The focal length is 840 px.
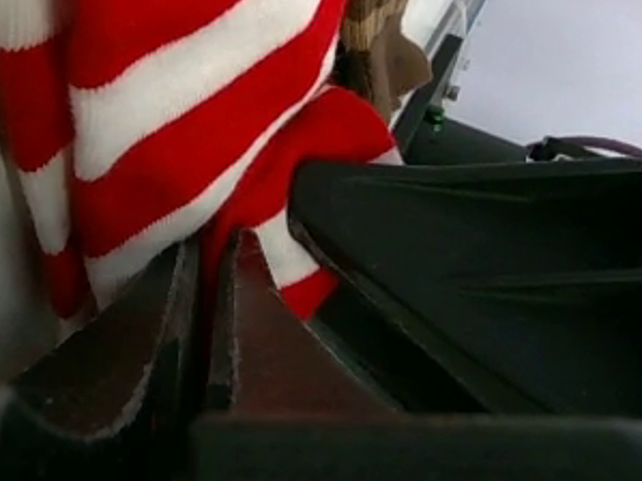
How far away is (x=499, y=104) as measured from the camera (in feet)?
2.542

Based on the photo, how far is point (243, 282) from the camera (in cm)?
11.4

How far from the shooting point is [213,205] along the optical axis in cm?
12.3

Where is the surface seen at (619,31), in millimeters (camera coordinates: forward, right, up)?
(687, 242, 170)

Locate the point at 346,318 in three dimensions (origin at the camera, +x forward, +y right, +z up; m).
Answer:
(0.173, 0.005, -0.015)

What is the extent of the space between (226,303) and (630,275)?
8.8 centimetres

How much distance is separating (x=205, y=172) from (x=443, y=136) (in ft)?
1.167

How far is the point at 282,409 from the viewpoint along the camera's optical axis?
0.251 feet

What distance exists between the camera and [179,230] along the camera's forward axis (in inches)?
4.64

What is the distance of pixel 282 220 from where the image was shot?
0.514 ft

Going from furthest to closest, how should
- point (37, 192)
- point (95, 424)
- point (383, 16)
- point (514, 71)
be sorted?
1. point (514, 71)
2. point (383, 16)
3. point (37, 192)
4. point (95, 424)

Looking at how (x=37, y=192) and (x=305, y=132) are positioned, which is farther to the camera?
(x=305, y=132)

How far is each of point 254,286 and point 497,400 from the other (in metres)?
0.061

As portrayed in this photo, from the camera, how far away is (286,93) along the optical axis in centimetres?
12.7

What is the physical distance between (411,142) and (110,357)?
37.1 centimetres

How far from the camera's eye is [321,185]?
0.162 meters

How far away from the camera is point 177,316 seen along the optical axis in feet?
0.333

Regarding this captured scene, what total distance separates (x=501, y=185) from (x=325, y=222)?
0.121 feet

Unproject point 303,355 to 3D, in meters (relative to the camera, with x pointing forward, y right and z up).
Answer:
(0.090, -0.002, -0.012)

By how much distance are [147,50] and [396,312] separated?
3.22 inches

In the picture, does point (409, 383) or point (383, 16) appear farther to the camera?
point (383, 16)

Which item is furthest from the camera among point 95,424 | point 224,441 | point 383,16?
point 383,16
